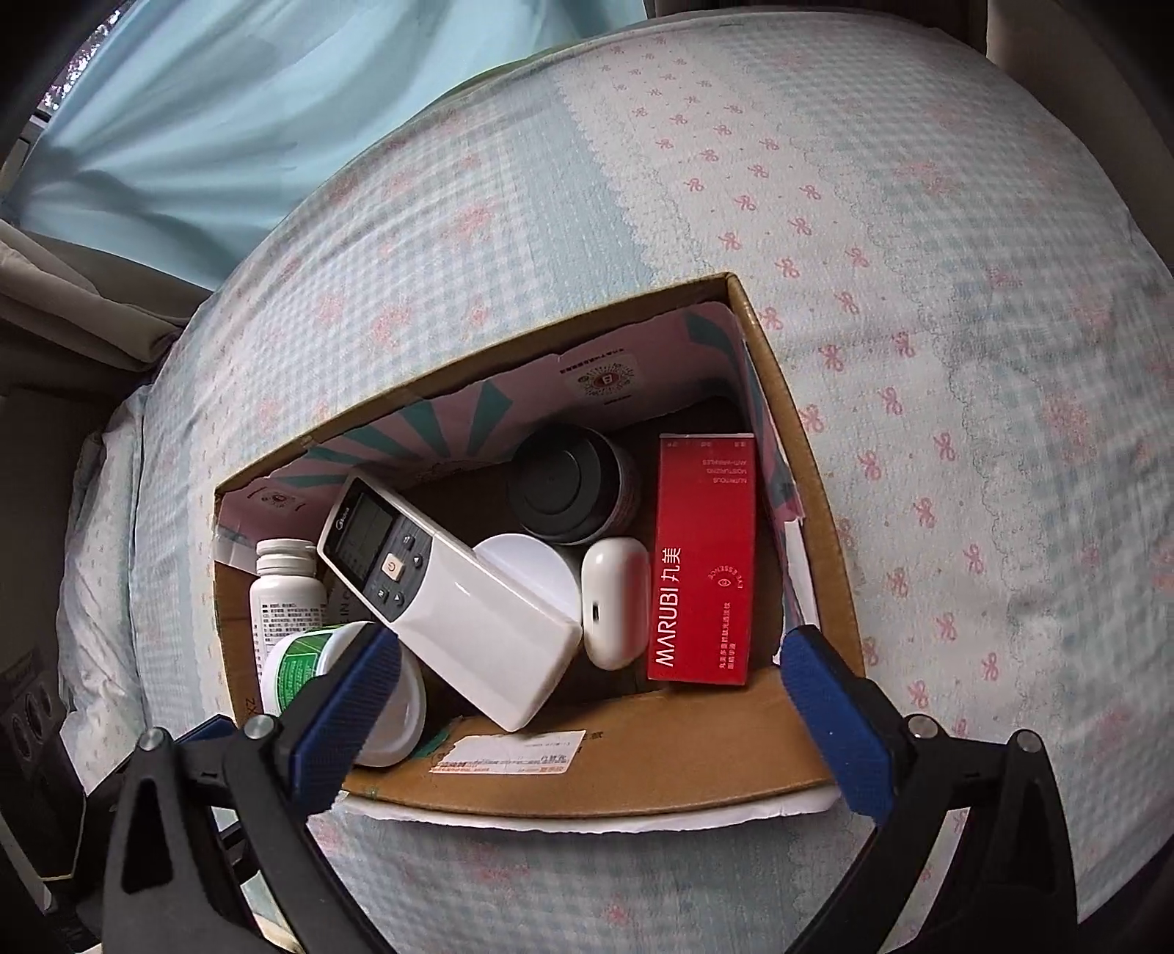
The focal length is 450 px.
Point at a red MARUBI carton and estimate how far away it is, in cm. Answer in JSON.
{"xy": [704, 557], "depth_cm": 17.5}
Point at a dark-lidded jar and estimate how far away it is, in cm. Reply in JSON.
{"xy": [572, 484], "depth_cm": 19.3}
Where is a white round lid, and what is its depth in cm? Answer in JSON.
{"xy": [528, 572], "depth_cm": 19.5}
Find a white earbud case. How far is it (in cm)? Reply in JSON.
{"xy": [615, 601], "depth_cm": 18.0}
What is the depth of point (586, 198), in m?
0.272
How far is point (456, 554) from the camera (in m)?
0.193
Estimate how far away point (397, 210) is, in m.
0.346
